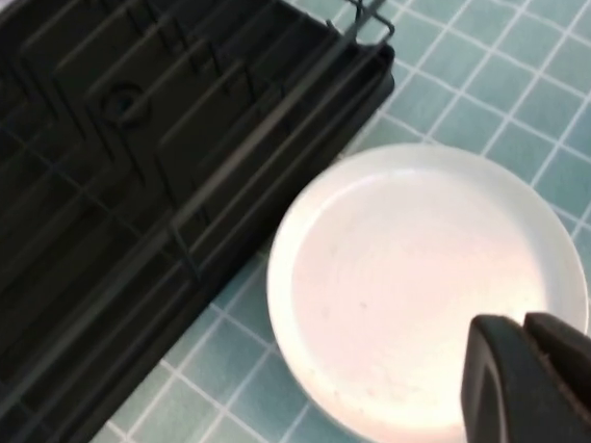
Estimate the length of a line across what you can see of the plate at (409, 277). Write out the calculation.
Actual span ≈ 19.1 cm
Opposite edges: (304, 389), (525, 185)
Apparent span = √((525 - 304)² + (389 - 185)²) = 301 px
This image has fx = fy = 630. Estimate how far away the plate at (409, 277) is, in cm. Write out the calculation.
Depth = focal length × actual span / apparent span = 630 × 19.1 / 301 = 40.0 cm
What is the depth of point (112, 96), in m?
0.494
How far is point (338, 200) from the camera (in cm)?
42.1
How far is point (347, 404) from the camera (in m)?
0.363
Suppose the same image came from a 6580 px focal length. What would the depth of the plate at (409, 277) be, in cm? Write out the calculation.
Depth = focal length × actual span / apparent span = 6580 × 19.1 / 301 = 417.5 cm
